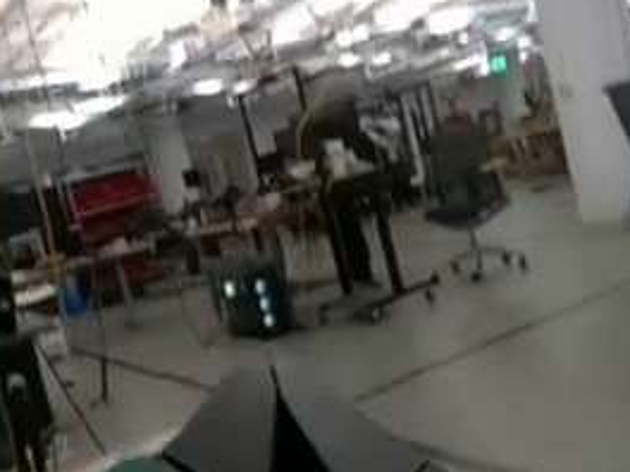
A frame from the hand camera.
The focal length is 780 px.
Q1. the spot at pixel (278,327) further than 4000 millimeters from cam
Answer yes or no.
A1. yes

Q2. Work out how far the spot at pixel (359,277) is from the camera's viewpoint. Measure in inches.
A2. 229.5 inches

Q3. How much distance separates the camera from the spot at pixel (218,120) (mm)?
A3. 5975 millimeters

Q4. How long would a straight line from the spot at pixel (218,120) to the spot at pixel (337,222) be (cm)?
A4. 125.8 centimeters

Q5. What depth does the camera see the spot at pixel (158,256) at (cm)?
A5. 593.9 centimeters

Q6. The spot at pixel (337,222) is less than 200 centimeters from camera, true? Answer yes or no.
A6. no

